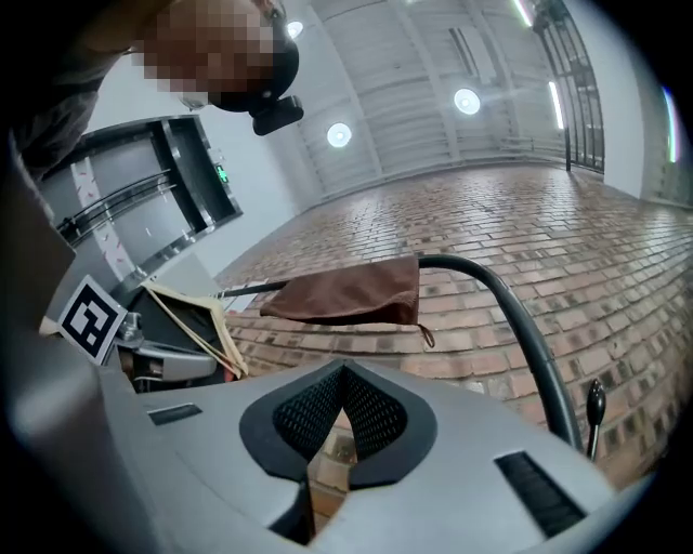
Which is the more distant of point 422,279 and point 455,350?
point 422,279
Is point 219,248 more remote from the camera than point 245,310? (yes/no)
yes
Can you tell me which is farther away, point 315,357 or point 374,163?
point 374,163
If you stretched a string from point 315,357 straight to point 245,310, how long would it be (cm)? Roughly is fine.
62 cm
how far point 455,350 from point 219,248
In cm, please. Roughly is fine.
290 cm
